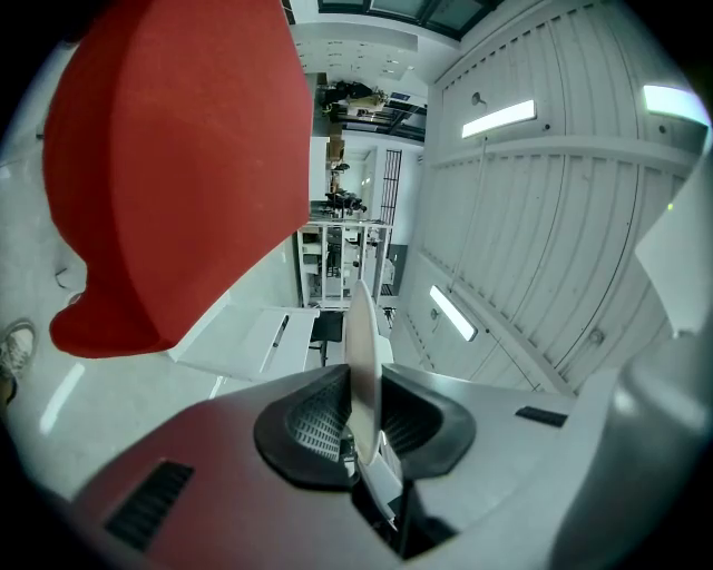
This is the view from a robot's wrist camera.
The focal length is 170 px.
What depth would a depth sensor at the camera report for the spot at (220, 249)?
0.2 meters
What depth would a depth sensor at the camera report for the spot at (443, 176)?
2.5 meters
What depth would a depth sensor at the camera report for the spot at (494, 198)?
1.6 meters
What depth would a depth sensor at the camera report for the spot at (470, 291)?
2.0 meters
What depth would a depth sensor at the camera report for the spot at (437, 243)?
2.9 meters
